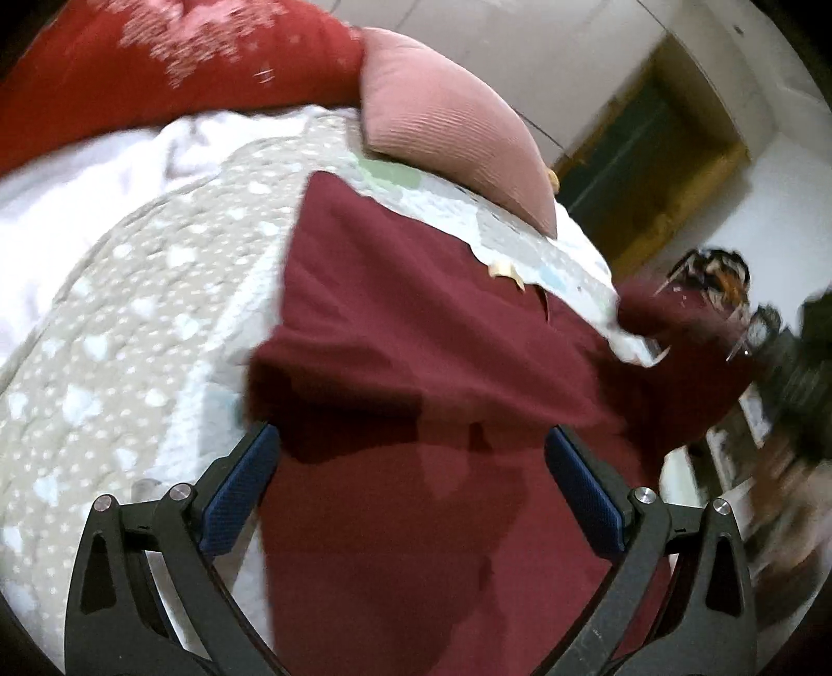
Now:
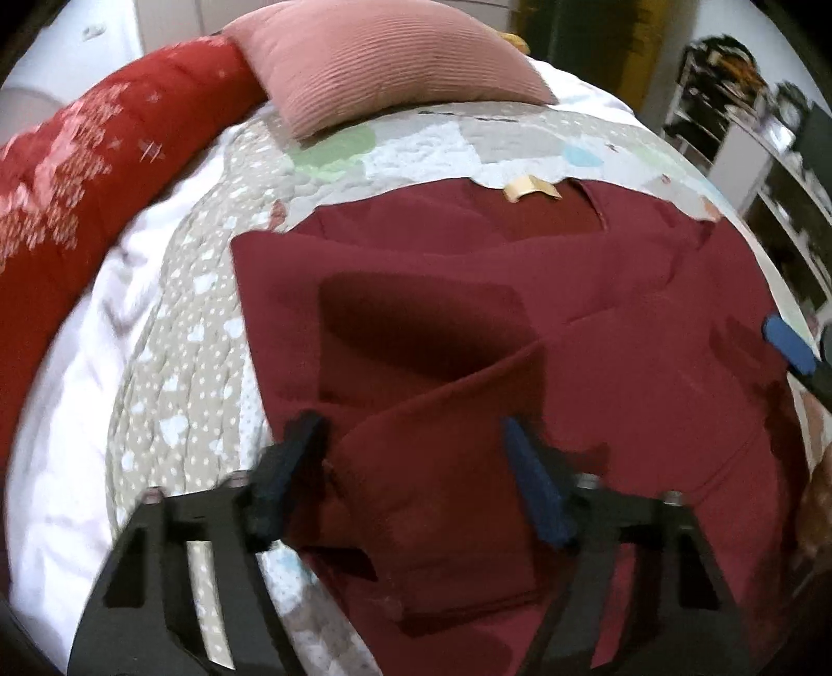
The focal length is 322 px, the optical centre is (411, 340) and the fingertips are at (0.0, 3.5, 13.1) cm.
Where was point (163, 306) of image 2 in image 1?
[218, 179]
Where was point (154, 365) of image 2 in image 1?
[190, 209]
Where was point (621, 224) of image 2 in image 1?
[560, 328]
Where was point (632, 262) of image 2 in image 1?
[558, 349]
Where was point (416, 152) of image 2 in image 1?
[440, 210]
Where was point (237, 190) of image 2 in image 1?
[309, 151]
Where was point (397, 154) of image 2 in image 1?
[427, 203]
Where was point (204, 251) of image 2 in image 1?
[267, 170]
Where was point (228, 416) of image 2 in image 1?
[233, 275]
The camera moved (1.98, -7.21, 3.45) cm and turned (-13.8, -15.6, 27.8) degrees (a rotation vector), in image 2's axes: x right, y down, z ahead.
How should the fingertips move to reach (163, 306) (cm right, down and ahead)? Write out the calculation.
Match in image 1: (218, 179)
Lens distortion: significant, but it mostly cancels in the depth
Corrected for the turn = (218, 179) rotated by (13.8, 15.6, -27.8) degrees = (240, 196)
Shift in y = 196 - 306 = -110 px
Pixels from centre = 196 - 340 = -144 px
Depth = (focal length * move down - pixels from centre * move ahead) / shift = (322 * (-7.21) - (-144) * 3.45) / (-110) = (-2321.62 - (-496.8)) / (-110) = -1824.82 / (-110) = 16.6 cm
Right of the camera ≈ -16.6 cm
Down from the camera ≈ -2.3 cm
Offset = (right, down, depth) - fingertips = (-16.6, -2.3, 16.6) - (0.0, 3.5, 13.1) = (-16.6, -5.8, 3.5) cm
If I closed now, would that point be between the fingertips? no
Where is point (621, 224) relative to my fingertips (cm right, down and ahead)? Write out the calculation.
Match in image 1: (560, 328)
Lens distortion: too large to triangulate
Depth ≈ 20.3 cm
Right of the camera ≈ 16.7 cm
Down from the camera ≈ -9.2 cm
Offset = (right, down, depth) - fingertips = (16.7, -9.2, 20.3) - (0.0, 3.5, 13.1) = (16.7, -12.7, 7.2) cm
If I closed now, would that point be between the fingertips? no
